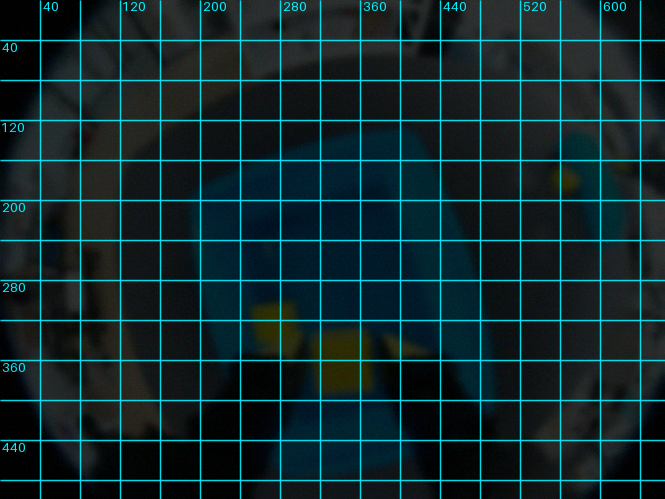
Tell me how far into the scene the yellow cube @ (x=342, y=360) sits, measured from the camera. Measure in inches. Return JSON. {"result_in": 3.8}
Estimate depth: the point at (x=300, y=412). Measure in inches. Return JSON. {"result_in": 6.6}
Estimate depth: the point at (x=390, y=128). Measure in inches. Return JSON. {"result_in": 8.5}
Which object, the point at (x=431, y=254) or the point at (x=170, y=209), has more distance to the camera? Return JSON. {"result": "point at (x=170, y=209)"}
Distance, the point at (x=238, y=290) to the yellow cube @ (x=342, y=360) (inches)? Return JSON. {"result_in": 4.2}
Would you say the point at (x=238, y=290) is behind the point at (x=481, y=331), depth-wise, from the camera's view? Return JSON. {"result": true}
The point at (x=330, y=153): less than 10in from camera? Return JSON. {"result": true}
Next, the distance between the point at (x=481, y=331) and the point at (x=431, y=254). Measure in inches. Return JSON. {"result_in": 2.8}
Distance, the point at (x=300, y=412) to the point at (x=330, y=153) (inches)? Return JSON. {"result_in": 8.8}
